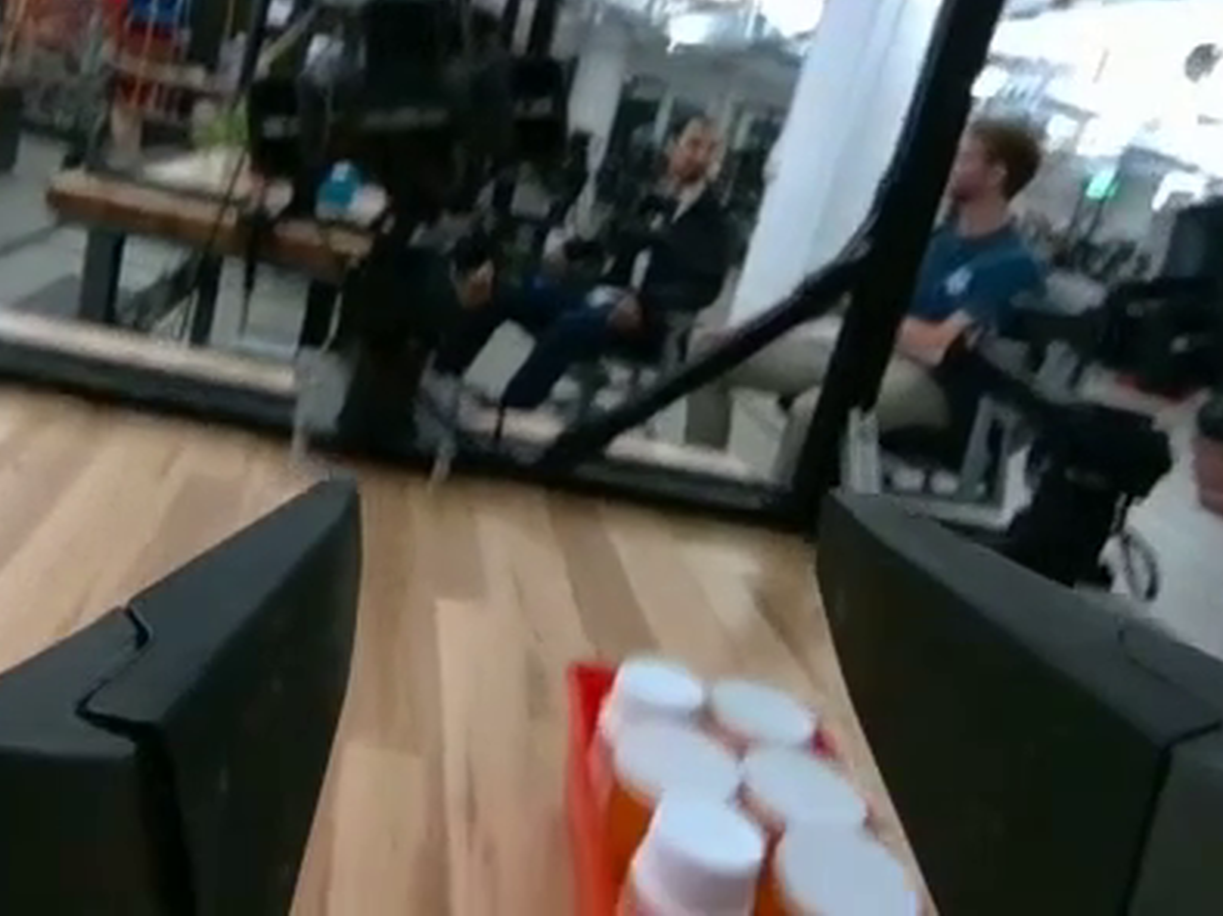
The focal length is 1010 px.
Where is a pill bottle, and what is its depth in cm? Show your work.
Location: (696, 867)
Edge pixels: (637, 855), (762, 855)
Apparent size = 762 - 637 = 125 px
Physical size ≈ 3.9 cm
Depth = focal length · physical size / apparent size = 1010 · 3.9 / 125 = 31.5 cm
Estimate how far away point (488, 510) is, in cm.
72.4
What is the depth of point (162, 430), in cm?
72.3
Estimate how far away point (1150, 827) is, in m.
0.060
